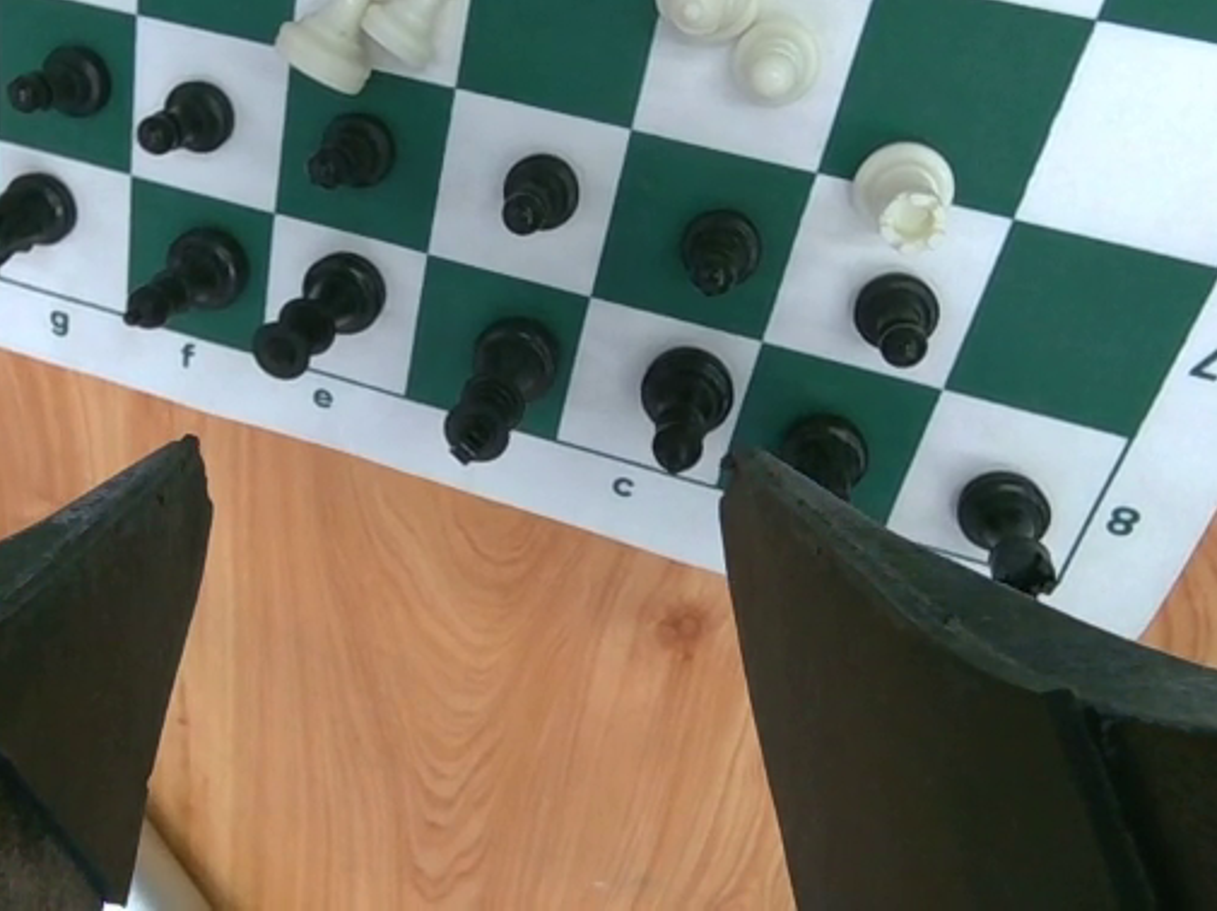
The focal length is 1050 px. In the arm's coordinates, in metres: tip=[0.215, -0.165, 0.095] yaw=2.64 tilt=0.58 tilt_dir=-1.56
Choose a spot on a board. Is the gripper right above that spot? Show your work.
Board: at (1160, 30)
Going straight down, the gripper lands at: (586, 283)
Error right in the picture ≈ 0.096 m
Error up in the picture ≈ 0.057 m
Picture right, in the arm's axes = (cos(yaw), sin(yaw)) = (cos(2.64), sin(2.64)) = (-0.877, 0.481)
Picture up, in the arm's axes = (-sin(yaw), cos(yaw)) = (-0.481, -0.877)
Move = error right × picture right + error up × picture up = 0.096 × (-0.877, 0.481) + 0.057 × (-0.481, -0.877) = (-0.112, -0.004) m
New position = tip + move = (0.215, -0.165) + (-0.112, -0.004) = (0.103, -0.169) m
Length of the move = √((-0.112)² + (-0.004)²) = 0.112 m
Lined up (within 0.02 m)? 0.112 ≥ 0.02, so no
